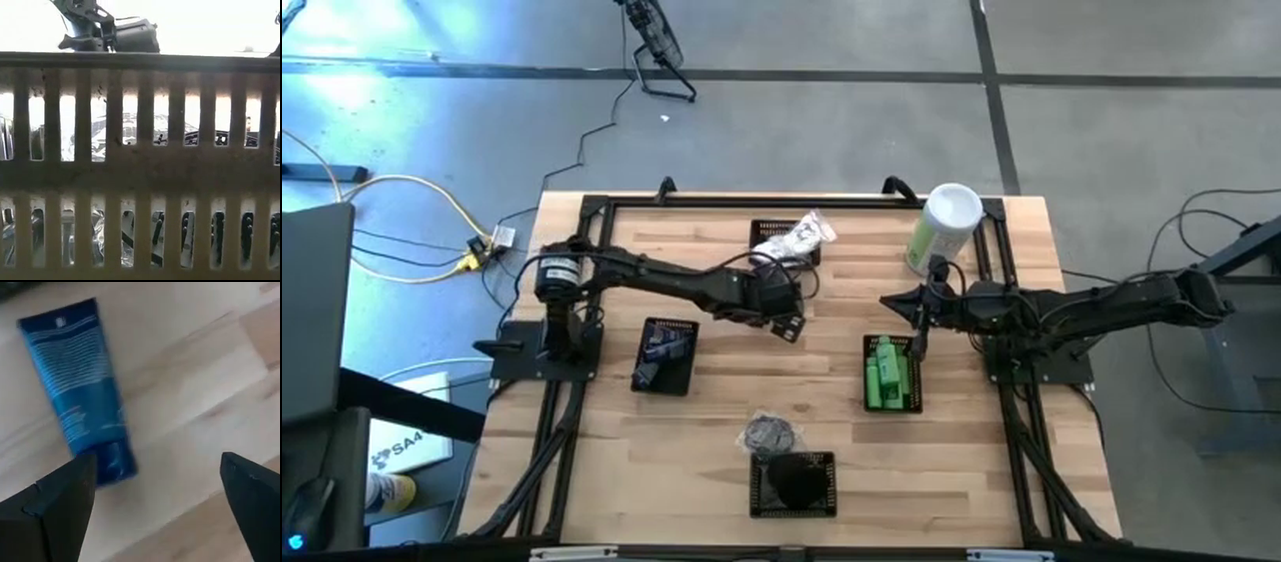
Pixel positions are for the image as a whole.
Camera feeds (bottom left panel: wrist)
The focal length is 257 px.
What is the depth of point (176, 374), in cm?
15.3
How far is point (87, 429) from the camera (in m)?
0.127
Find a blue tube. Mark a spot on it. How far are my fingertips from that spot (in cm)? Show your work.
Where the fingertips would meet: at (158, 466), depth: about 11.0 cm
Blue tube: at (77, 388), depth: about 13.0 cm
Ahead = object depth - fingertip depth = 13.0 - 11.0 = 2.0 cm
Right of the fingertips: about -3.9 cm
Down from the fingertips: about -3.6 cm
Distance = sqrt(ahead^2 + right^2 + down^2) = sqrt(2.0^2 + (-3.9)^2 + (-3.6)^2) = 5.7 cm
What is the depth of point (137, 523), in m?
0.149
